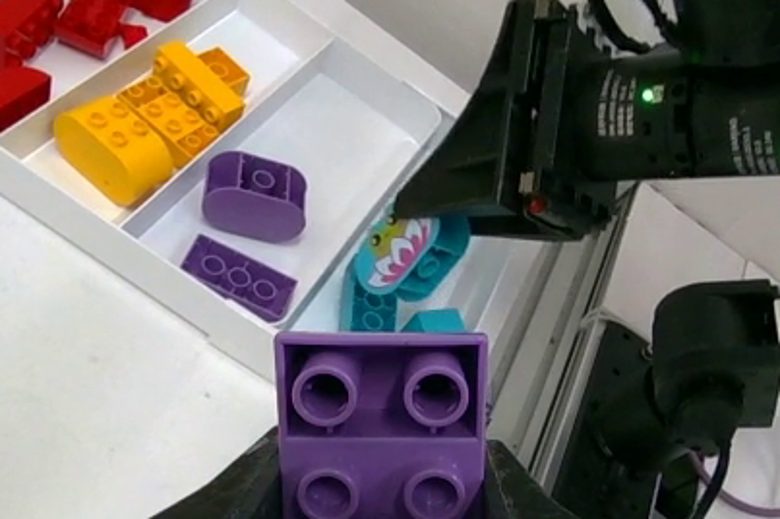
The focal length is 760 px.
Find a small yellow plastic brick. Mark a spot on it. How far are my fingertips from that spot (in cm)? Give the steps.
Where the fingertips would meet: pixel (387, 452), depth ≈ 14.9 cm
Small yellow plastic brick: pixel (105, 142), depth ≈ 42.3 cm
Ahead = object depth − fingertip depth = 42.3 − 14.9 = 27.4 cm
Right of the fingertips ≈ -16.9 cm
Down from the fingertips ≈ -14.3 cm
Straight-line distance = √(ahead² + right² + down²) = √(27.4² + (-16.9)² + (-14.3)²) = 35.2 cm
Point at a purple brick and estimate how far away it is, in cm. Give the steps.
Location: (227, 272)
Opposite edges: (189, 254), (287, 303)
Size in the image = √((287 − 189)² + (303 − 254)²) = 110 px
Real size ≈ 6.3 cm
Distance = focal length × real size / size in the image = 760 × 6.3 / 110 = 43.5 cm
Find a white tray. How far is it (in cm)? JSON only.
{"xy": [330, 113], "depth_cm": 57.6}
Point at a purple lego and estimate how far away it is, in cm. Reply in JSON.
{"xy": [382, 409], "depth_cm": 12.3}
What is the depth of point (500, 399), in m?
0.547
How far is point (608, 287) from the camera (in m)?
0.627
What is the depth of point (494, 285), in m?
0.556
